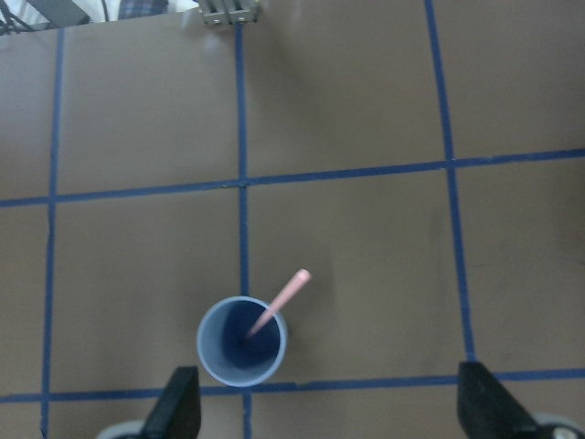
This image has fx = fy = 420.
Measured from the camera, the surface at (513,187) is 19.0 in away.
The surface at (422,262) sits 18.9 in from the camera.
Looking through the camera, the surface at (109,313) is about 19.8 in away.
The actual distance between the surface at (126,148) and the surface at (565,147) is close to 20.5 in.
The surface at (126,148) sits 20.6 in from the camera.
